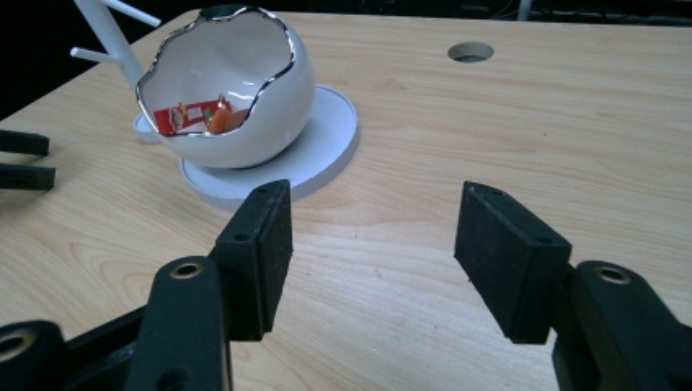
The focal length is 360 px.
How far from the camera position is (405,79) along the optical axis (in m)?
0.381

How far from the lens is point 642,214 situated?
229 mm

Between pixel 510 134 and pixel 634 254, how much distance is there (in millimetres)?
128

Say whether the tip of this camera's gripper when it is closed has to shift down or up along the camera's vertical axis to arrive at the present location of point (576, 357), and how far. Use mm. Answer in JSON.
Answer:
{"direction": "down", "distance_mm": 24}

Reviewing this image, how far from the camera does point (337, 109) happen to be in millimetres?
338

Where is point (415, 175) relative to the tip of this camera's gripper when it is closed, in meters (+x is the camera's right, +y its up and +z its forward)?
(0.047, 0.023, 0.171)

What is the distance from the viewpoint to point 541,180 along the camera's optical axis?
0.855 ft

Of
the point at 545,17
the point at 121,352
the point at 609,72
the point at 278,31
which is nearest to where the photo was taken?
the point at 121,352

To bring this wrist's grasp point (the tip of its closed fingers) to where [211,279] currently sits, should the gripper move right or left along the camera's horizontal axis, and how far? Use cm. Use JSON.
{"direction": "left", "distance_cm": 3.3}

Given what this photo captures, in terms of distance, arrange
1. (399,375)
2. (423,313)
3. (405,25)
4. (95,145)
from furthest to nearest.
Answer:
(405,25) > (95,145) > (423,313) > (399,375)

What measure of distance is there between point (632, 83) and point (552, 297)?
0.348 metres

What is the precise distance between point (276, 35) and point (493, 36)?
27.0cm

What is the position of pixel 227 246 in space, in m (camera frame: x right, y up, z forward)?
(-0.024, -0.010, 0.072)

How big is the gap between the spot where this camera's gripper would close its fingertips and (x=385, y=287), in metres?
0.123

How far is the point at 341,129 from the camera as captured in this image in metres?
0.315

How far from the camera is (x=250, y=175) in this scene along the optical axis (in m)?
0.295

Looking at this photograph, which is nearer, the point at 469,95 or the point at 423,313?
the point at 423,313

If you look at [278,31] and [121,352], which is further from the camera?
[278,31]

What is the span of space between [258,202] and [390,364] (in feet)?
0.474

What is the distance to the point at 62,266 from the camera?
280 mm

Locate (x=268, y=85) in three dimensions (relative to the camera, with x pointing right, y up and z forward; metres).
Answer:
(-0.051, 0.073, 0.237)

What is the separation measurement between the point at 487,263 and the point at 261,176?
0.230 meters

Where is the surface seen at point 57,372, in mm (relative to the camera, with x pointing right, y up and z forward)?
(-46, -28, 57)

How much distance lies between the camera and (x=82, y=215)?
12.48 inches

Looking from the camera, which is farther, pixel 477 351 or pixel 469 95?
pixel 469 95

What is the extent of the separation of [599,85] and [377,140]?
21.2cm

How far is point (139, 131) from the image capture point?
371 millimetres
